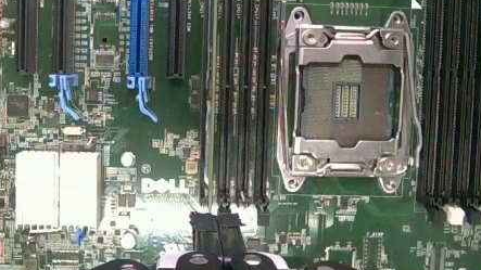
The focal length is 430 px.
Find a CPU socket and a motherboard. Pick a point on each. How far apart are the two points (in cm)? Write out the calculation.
CPU socket: pixel (347, 123), depth ≈ 24.0 cm
Motherboard: pixel (249, 24), depth ≈ 23.8 cm
Gap across the image ≈ 7.8 cm
Depth gap = 24.0 - 23.8 = 0.2 cm
Total distance = sqrt(gap across the image^2 + depth gap^2) = sqrt(7.8^2 + 0.2^2) = 7.8 cm
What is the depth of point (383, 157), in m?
0.239
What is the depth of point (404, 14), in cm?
24.0
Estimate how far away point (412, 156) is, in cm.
24.1
